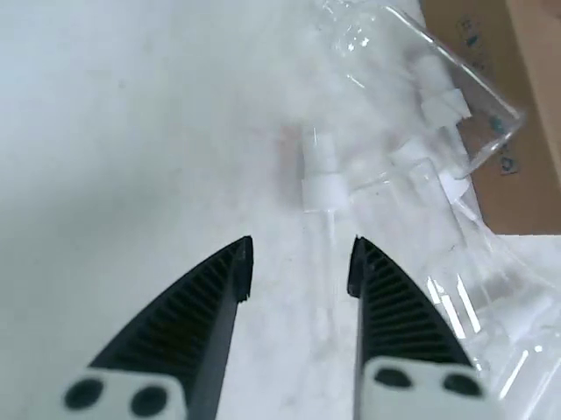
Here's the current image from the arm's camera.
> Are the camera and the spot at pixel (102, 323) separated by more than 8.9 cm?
yes
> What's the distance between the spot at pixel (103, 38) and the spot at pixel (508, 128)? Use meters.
0.212
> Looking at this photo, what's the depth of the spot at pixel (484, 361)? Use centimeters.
21.9
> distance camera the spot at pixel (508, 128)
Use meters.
0.206
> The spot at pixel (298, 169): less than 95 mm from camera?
no
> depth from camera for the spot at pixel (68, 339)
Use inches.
6.9
